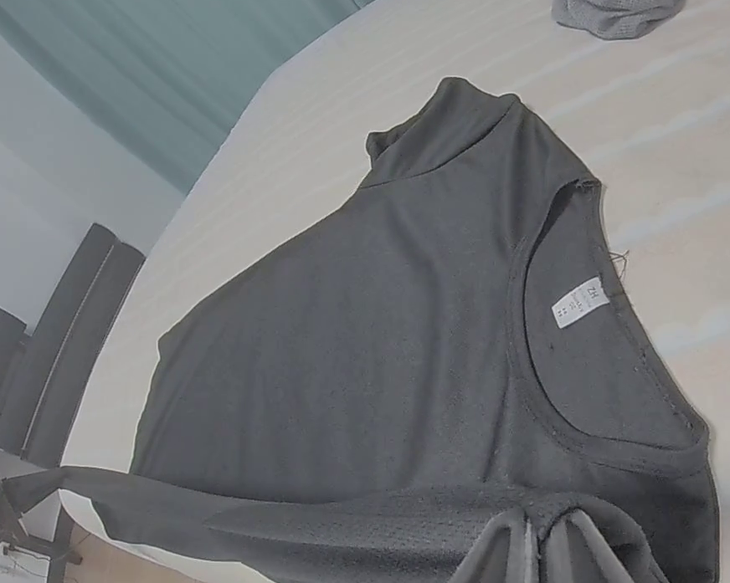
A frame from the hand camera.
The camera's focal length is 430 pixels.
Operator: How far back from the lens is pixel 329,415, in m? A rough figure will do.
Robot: I'd estimate 0.32 m.
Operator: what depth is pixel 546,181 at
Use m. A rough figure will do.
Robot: The depth is 0.28 m.
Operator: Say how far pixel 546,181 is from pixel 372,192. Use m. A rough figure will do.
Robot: I'd say 0.20 m.
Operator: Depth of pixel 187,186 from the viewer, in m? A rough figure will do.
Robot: It's roughly 2.70 m from the lens.
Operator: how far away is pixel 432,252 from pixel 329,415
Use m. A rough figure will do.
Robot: I'd say 0.14 m.
